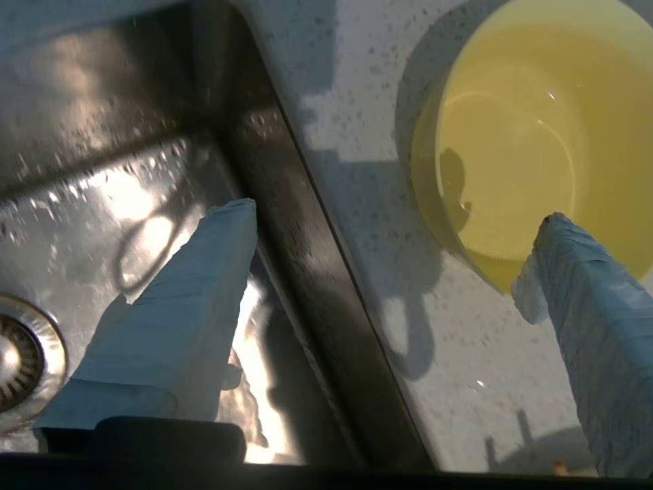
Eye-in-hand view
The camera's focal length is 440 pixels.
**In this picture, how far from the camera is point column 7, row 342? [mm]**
About 369 mm from the camera.

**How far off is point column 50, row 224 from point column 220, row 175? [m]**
Roughly 0.142 m in a straight line.

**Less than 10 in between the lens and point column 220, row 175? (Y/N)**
N

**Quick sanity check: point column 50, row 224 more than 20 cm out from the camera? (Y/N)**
Y

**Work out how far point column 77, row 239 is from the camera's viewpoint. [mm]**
Looks like 376 mm.

